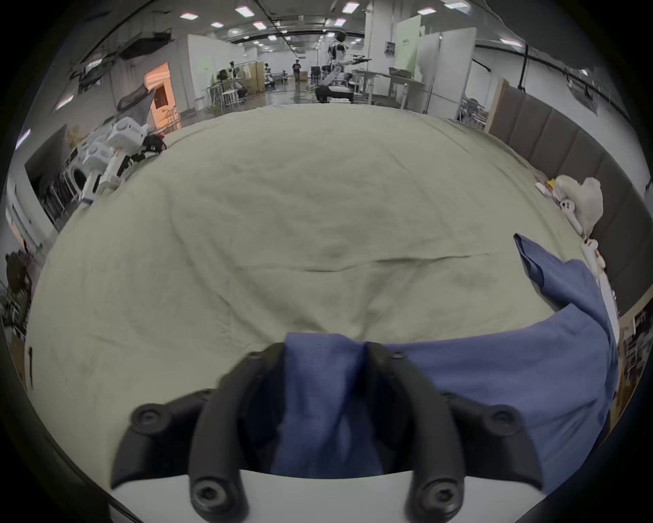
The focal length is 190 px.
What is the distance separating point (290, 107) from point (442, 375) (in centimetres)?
77.7

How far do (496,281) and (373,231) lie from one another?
0.422 ft

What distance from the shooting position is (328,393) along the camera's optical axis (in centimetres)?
8.7

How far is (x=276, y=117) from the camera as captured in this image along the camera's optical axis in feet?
1.39

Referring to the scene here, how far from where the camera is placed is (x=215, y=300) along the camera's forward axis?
12.0 cm

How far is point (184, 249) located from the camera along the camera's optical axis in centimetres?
14.7

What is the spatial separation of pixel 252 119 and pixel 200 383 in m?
0.62

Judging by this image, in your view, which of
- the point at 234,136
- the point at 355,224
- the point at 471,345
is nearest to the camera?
the point at 471,345

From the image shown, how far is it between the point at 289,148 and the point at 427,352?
1.033 feet

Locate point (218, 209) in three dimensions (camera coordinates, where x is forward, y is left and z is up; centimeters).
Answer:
(17.9, 11.5, 5.5)

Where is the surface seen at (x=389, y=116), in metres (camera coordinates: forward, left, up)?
(0.472, -0.197, 0.455)

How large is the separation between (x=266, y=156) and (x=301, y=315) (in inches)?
9.74

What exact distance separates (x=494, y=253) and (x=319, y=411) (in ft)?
0.70

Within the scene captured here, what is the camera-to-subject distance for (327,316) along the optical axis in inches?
4.62

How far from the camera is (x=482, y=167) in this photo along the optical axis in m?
0.30

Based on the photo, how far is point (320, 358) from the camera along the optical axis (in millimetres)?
96

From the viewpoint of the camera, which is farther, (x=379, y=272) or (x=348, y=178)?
(x=348, y=178)

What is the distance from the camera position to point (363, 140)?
0.992 ft

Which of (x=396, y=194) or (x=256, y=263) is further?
(x=396, y=194)

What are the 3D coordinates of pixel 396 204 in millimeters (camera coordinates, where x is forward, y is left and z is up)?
(187, -72, 60)

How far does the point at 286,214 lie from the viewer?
0.17m

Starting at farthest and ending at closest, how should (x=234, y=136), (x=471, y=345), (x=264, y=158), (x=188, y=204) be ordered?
(x=234, y=136), (x=264, y=158), (x=188, y=204), (x=471, y=345)

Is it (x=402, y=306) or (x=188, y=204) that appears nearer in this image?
(x=402, y=306)
